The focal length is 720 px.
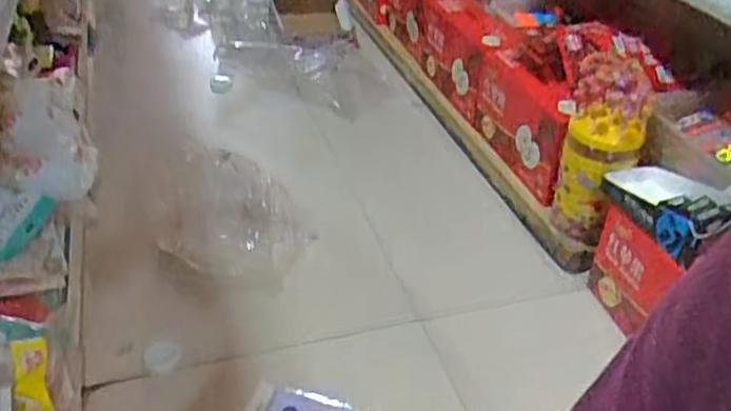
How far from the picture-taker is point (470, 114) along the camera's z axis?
1.673 metres

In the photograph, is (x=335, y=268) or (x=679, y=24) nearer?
(x=679, y=24)

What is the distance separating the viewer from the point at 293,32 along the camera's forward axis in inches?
84.33

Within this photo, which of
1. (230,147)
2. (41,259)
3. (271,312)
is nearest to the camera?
(41,259)

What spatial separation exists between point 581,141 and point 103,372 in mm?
877

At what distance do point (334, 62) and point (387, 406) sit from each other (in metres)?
0.946

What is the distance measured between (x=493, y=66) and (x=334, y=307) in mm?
615

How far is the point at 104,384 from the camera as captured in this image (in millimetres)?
1150

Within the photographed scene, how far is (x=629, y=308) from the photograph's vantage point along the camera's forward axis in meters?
1.210

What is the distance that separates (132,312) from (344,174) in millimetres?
823

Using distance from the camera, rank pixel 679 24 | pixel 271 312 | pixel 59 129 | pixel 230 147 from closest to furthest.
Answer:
1. pixel 59 129
2. pixel 679 24
3. pixel 271 312
4. pixel 230 147

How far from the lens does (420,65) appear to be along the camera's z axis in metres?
1.907

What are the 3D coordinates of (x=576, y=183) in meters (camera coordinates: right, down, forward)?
(0.381, -0.039, 1.296)

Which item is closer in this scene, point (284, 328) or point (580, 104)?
point (580, 104)

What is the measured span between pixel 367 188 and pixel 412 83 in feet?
1.002

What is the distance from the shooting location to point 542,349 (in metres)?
1.410

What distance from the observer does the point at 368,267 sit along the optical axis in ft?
5.541

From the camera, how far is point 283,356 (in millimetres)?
1228

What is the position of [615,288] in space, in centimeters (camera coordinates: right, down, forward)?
(43.5, 14.4, 125.0)

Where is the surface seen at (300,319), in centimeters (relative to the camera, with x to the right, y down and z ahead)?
(-13.8, 24.4, 153.7)

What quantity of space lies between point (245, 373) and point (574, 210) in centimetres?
66.1

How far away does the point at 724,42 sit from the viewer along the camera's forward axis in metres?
1.292
